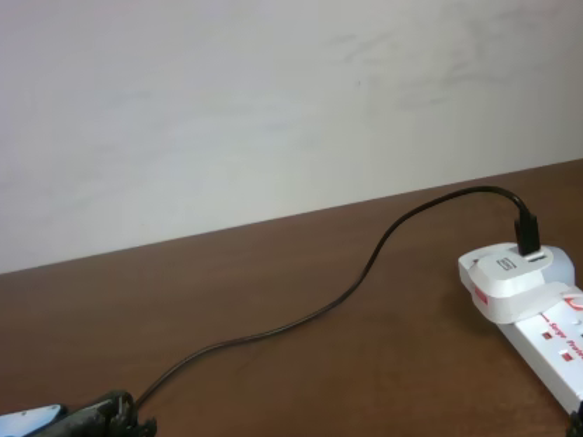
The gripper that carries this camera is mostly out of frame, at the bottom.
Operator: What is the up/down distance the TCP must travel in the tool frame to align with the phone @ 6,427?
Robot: 21.3 centimetres down.
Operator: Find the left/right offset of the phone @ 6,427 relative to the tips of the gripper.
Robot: 28.9 centimetres left.
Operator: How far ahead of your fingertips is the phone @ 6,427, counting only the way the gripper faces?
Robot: About 20.1 centimetres.
